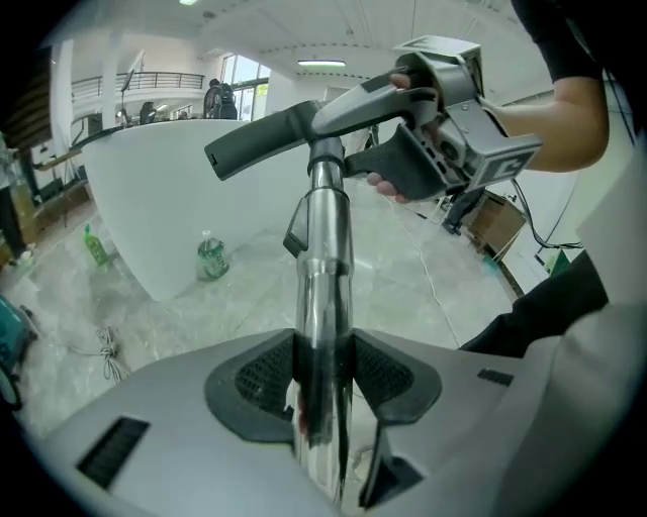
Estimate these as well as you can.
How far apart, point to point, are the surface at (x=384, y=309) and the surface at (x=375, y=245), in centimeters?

50.8 centimeters

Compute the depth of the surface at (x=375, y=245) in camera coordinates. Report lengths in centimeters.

102.9 centimeters

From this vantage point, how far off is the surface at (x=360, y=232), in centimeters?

113.4 centimeters

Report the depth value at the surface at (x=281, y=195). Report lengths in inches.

36.4 inches

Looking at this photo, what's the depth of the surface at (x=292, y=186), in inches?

39.4 inches

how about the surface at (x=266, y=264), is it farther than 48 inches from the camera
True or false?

False

